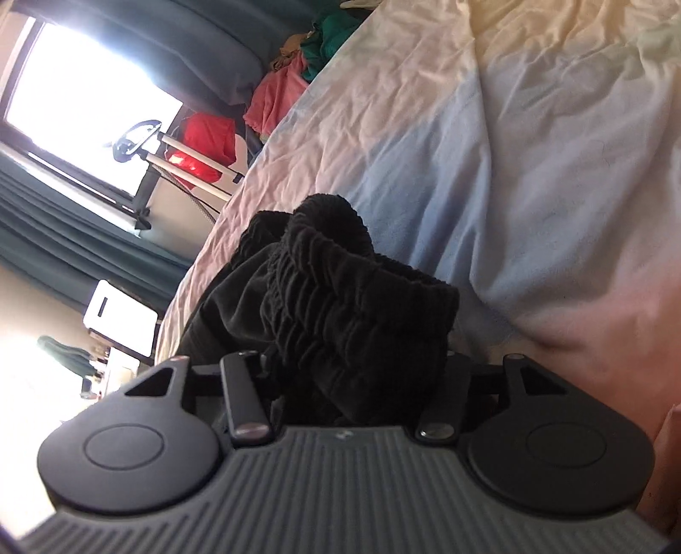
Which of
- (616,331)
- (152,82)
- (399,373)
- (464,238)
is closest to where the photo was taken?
(399,373)

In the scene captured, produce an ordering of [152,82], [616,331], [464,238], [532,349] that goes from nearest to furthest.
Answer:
[616,331] → [532,349] → [464,238] → [152,82]

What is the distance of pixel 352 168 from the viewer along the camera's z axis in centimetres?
33.6

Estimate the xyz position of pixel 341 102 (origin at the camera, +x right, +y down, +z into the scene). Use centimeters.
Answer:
(-0.8, -25.0, 44.1)

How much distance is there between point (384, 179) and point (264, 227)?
12.8cm

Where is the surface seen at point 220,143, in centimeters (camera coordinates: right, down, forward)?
(-53.6, -52.1, 120.3)

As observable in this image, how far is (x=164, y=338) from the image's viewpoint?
59.6cm

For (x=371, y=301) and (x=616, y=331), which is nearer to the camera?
(x=371, y=301)

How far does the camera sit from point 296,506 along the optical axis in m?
0.038

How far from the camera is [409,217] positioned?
9.35 inches

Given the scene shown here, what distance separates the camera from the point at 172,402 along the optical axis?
6.2cm

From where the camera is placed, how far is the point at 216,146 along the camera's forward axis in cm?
120.3

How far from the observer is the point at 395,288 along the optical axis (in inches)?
2.77

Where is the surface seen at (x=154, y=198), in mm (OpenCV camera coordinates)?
(-1102, -389, 1550)

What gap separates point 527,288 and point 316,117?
448 mm

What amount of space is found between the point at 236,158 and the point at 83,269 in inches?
50.73

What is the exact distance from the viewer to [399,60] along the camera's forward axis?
378 millimetres

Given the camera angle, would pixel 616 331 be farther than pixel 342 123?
No

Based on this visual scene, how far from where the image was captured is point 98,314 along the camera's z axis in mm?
1089

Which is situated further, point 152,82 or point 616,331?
point 152,82

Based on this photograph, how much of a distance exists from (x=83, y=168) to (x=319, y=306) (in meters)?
2.124

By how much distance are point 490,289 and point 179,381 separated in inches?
5.87
